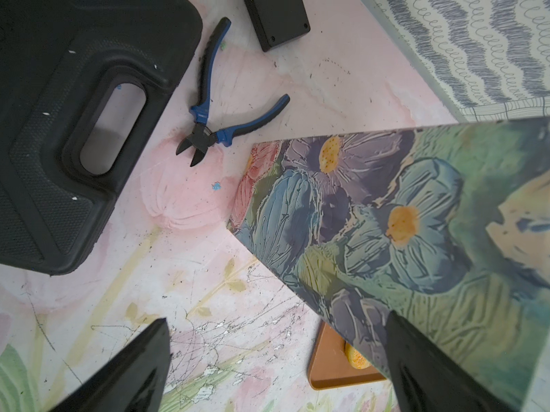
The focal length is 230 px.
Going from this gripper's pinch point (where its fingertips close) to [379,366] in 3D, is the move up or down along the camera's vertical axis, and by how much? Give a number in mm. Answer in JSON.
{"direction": "down", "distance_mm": 18}

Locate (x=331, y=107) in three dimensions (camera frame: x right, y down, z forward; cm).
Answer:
(8.5, -14.0, 34.5)

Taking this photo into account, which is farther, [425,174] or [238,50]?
[238,50]

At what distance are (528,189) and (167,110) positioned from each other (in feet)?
0.908

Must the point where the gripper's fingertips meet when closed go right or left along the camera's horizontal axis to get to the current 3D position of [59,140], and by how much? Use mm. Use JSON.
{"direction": "left", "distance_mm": 155}

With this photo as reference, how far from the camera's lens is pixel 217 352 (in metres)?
0.319

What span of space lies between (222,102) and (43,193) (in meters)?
0.181

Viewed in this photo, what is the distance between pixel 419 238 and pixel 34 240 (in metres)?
0.242

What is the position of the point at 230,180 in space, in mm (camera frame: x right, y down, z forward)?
(-55, -30, 290)

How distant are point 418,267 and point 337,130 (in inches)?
11.48

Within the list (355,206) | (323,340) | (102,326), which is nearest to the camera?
(355,206)

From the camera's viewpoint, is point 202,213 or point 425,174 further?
point 202,213

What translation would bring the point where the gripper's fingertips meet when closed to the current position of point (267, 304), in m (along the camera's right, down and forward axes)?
(-0.012, 0.087, 0.250)

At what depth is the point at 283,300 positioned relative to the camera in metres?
0.359

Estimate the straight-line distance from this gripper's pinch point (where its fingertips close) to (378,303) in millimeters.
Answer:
51

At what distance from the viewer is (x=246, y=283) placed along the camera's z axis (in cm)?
32.3

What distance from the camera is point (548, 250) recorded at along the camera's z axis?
0.232 ft

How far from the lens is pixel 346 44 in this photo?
1.117ft

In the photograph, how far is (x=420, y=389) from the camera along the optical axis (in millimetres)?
78

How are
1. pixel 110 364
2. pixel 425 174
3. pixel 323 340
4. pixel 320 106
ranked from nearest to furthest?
pixel 110 364 < pixel 425 174 < pixel 320 106 < pixel 323 340

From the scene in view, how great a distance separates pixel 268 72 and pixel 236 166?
11.9 cm

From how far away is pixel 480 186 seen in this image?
8.8cm

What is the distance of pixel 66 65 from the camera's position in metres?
0.158

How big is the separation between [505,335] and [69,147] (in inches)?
10.45

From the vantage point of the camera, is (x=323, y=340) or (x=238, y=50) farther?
(x=323, y=340)

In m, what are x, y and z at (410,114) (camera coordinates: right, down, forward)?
(0.259, -0.165, 0.434)

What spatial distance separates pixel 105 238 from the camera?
0.782 ft
